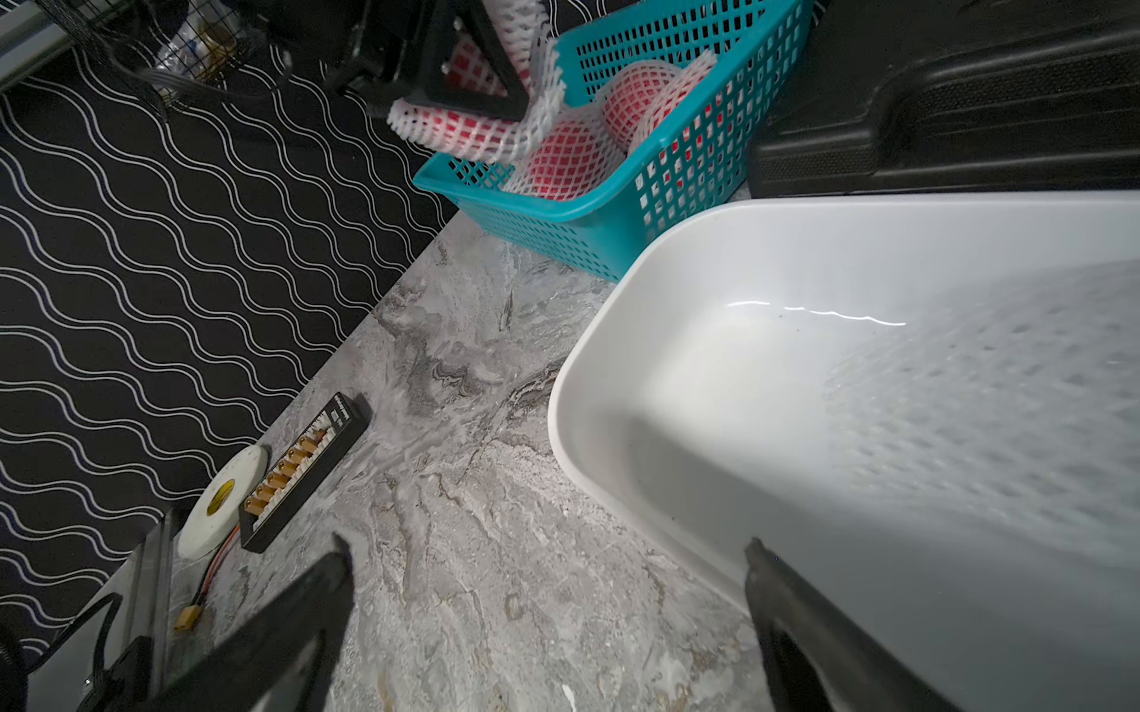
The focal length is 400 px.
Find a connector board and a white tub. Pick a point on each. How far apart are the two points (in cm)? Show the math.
Connector board: at (303, 469), depth ≈ 38.3 cm
White tub: at (561, 395), depth ≈ 20.0 cm
Gap across the image ≈ 25.8 cm
Depth gap = 38.3 - 20.0 = 18.3 cm
Straight-line distance = √(gap across the image² + depth gap²) = √(25.8² + 18.3²) = 31.6 cm
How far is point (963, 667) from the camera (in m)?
0.129
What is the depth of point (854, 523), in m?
0.163
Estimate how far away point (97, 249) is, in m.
0.444
